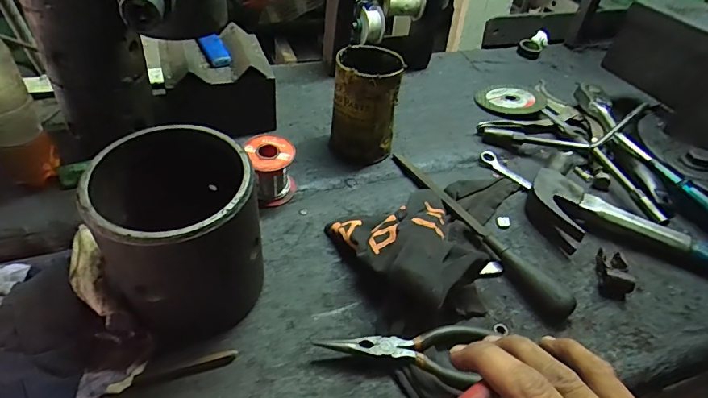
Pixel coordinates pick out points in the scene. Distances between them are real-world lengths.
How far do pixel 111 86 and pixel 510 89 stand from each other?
547 millimetres

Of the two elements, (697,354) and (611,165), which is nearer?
(697,354)

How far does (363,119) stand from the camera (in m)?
0.492

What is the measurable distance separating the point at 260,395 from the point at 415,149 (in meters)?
0.347

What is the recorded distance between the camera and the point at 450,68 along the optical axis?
0.751 m

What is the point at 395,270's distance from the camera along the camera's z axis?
1.168ft

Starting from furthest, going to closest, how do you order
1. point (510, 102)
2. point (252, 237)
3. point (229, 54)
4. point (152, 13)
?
point (510, 102) > point (229, 54) > point (252, 237) > point (152, 13)

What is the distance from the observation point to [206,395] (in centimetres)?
33.0

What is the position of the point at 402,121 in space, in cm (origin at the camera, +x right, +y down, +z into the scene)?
(6.7, -10.7, 61.7)

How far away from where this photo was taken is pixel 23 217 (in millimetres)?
433

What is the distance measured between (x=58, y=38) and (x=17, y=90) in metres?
0.063

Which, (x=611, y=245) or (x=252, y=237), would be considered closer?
(x=252, y=237)

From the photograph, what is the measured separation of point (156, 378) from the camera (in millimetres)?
336

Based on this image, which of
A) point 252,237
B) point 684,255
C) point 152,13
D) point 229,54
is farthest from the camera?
point 229,54

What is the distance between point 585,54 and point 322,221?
0.729 m

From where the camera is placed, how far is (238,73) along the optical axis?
0.512 metres

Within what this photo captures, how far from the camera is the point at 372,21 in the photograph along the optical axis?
640 millimetres

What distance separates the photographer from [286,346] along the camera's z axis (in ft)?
1.191

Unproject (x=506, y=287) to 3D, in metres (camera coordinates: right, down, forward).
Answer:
(0.142, 0.083, 0.420)

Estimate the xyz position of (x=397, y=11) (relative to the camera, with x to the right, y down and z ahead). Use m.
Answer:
(0.063, -0.272, 0.652)

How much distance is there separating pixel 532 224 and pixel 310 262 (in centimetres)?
24.2

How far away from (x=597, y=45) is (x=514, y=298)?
2.315ft

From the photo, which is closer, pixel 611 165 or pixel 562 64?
pixel 611 165
